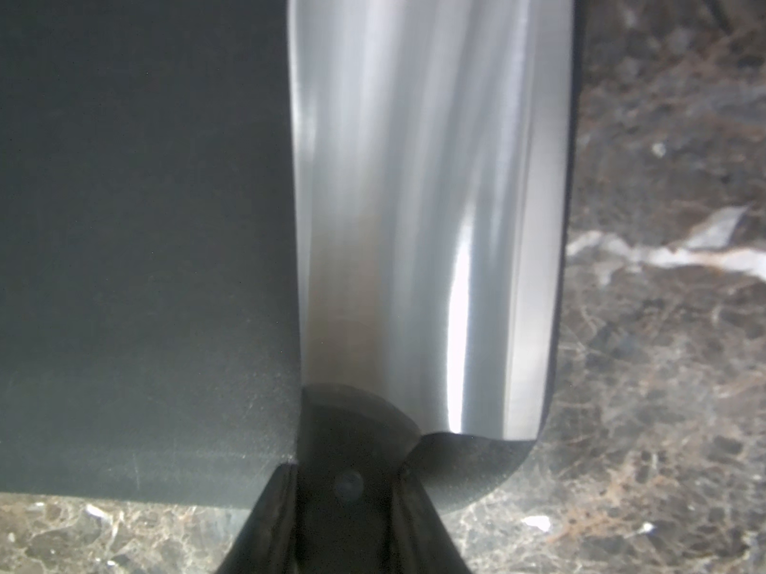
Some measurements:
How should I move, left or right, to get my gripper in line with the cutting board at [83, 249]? Hmm, left.
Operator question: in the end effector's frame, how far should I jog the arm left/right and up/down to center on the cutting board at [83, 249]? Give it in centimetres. Move the gripper 7.3 centimetres left and 5.7 centimetres up.
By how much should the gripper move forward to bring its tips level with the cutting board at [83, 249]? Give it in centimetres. The cutting board at [83, 249] is 2.3 centimetres ahead.
